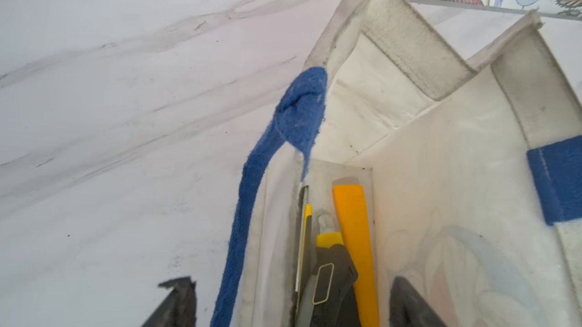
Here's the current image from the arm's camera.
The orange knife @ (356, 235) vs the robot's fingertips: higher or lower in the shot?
higher
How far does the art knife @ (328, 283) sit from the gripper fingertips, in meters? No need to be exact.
0.18 meters
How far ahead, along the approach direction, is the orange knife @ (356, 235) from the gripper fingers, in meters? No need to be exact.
0.16 meters
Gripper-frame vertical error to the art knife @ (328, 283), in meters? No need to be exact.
0.14 meters down
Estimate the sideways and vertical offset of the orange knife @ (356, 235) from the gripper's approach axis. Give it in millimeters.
61 millimeters to the right; 143 millimeters down
